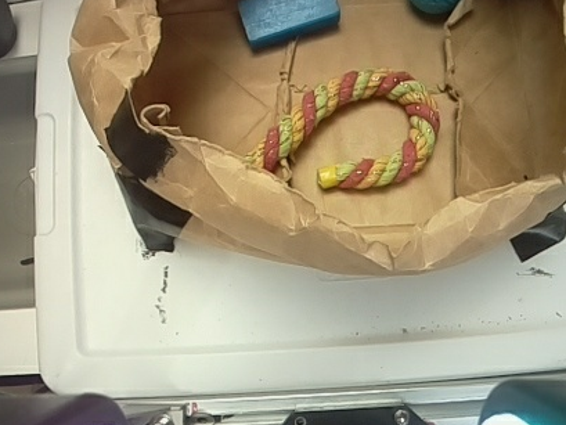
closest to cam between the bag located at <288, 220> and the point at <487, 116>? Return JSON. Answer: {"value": "bag located at <288, 220>"}
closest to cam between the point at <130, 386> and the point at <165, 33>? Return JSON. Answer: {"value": "point at <130, 386>"}
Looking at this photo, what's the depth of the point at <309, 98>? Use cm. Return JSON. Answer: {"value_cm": 27.3}
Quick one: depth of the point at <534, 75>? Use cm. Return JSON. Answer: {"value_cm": 28.8}
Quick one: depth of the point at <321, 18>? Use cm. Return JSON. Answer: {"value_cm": 29.1}
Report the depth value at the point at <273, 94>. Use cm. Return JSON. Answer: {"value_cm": 29.5}
